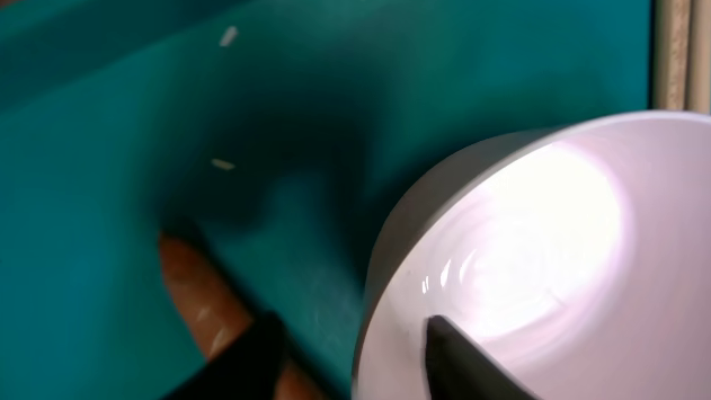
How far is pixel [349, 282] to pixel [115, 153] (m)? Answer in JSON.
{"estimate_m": 0.083}
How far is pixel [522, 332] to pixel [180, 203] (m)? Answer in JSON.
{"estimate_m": 0.118}
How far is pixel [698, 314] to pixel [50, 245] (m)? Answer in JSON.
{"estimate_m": 0.192}
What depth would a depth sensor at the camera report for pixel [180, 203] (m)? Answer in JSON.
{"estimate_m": 0.113}
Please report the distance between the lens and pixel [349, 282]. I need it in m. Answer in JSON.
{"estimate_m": 0.128}
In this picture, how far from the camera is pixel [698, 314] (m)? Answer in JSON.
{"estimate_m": 0.102}
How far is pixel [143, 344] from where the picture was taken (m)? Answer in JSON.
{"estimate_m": 0.126}
